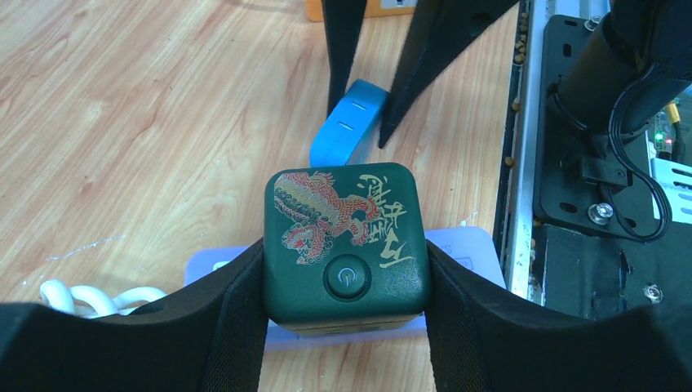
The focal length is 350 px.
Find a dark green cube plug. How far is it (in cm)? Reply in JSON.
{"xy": [347, 282], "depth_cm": 11.1}
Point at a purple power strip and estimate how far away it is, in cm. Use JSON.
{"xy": [464, 242], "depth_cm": 18.3}
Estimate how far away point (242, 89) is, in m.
0.268
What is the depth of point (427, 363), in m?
0.185
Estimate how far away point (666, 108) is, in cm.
26.7
